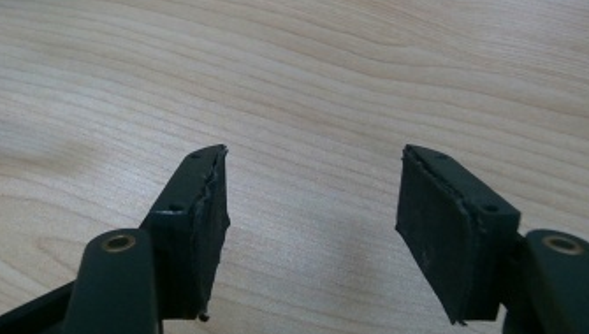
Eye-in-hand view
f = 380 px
Q1. What is the true 3D distance from the point at column 466, row 58 to the point at column 366, row 143?
Options: 30 mm | 64 mm
A1. 64 mm

Q2. Say the depth of the point at column 366, row 143.
Options: 148 mm | 219 mm
A2. 148 mm

Q3. The point at column 92, row 225 to the point at column 426, row 7, how far?
Options: 340 mm | 169 mm
A3. 169 mm

Q4. Looking at this photo, what's the depth of the point at column 92, row 225?
Options: 250 mm | 486 mm | 66 mm | 129 mm
A4. 129 mm

